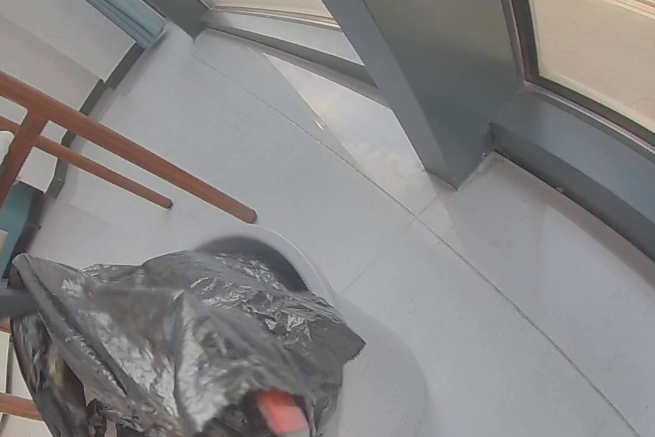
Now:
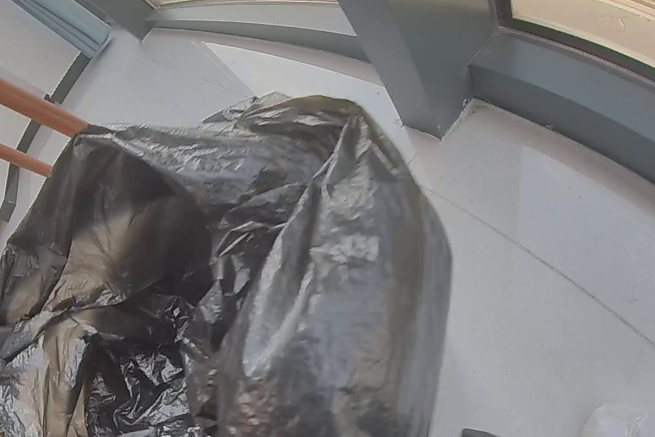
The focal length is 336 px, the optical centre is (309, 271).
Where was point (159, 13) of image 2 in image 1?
[213, 14]
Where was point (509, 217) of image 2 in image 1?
[506, 274]
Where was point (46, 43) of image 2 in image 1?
[102, 31]
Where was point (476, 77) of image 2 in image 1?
[496, 133]
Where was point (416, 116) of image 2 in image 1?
[434, 165]
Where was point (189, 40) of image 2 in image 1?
[240, 47]
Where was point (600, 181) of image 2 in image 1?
[600, 250]
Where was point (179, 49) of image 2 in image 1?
[230, 54]
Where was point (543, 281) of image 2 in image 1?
[526, 340]
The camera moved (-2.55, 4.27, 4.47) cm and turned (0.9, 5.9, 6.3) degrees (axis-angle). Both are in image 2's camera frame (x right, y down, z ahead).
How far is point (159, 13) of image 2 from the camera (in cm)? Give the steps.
In image 1: (213, 14)
Lens distortion: too large to triangulate
Depth by eye ≈ 105.4 cm
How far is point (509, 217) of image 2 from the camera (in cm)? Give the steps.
In image 1: (506, 274)
Lens distortion: too large to triangulate
Depth by eye ≈ 31.0 cm
